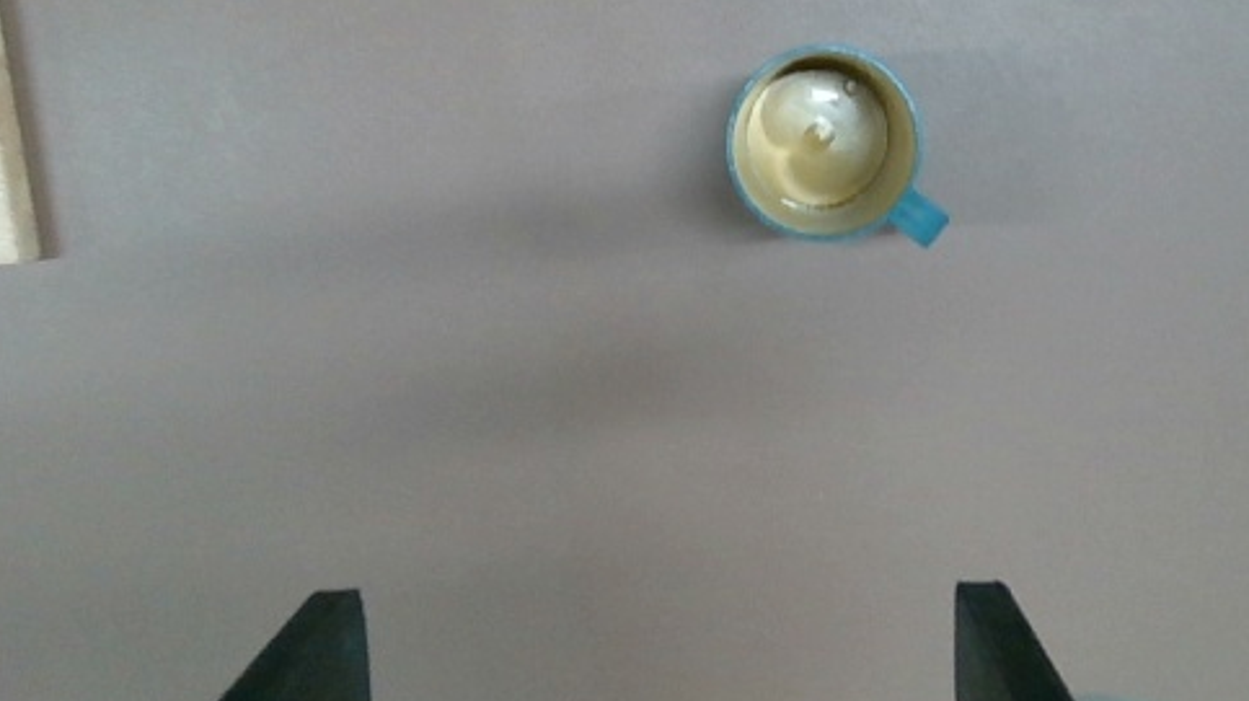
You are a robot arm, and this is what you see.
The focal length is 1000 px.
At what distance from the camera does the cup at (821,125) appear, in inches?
It's about 19.9 in away.

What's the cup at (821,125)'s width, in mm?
I'd estimate 92 mm.

